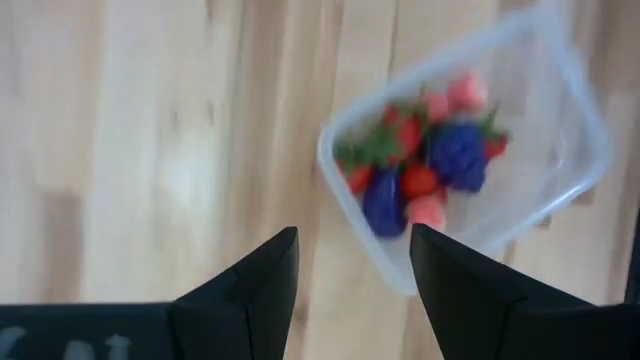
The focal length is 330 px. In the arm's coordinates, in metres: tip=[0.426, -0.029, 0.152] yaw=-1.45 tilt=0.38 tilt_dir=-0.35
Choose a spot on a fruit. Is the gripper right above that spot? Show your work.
Fruit: pixel (383, 201)
Going straight down, the gripper lands at: (302, 205)
Offset right in the image ≈ 0.056 m
Offset up in the image ≈ 0.004 m
Image right, in the arm's axes = (cos(yaw), sin(yaw)) = (cos(-1.45), sin(-1.45)) = (0.121, -0.993)
Image up, in the arm's axes = (-sin(yaw), cos(yaw)) = (0.993, 0.121)
Move = offset right × image right + offset up × image up = 0.056 × (0.121, -0.993) + 0.004 × (0.993, 0.121) = (0.011, -0.055) m
Target = tip + move = (0.426, -0.029) + (0.011, -0.055) = (0.437, -0.084) m
Length of the move = √(0.011² + (-0.055)²) = 0.056 m
Lined up (within 0.02 m)? 0.056 ≥ 0.02, so no
